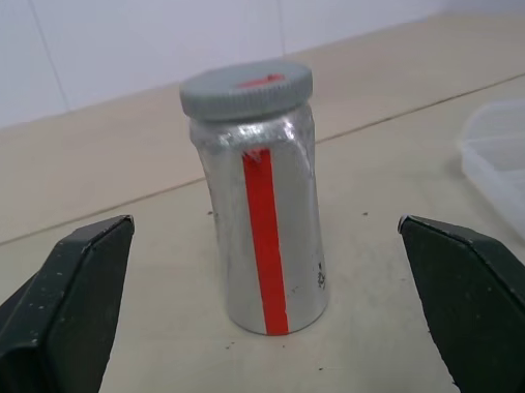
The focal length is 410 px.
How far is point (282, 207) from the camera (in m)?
0.162
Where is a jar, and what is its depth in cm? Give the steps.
Pixel: (263, 231)
Opposite edges: (244, 64), (263, 333)
Span in pixels = √((263 − 244)² + (333 − 64)²) = 270 px
Actual span ≈ 11.9 cm
Distance = focal length × actual span ÷ span in pixels = 410 × 11.9 ÷ 270 = 18.1 cm
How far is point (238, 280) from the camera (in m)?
0.180
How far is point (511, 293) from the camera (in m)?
0.066
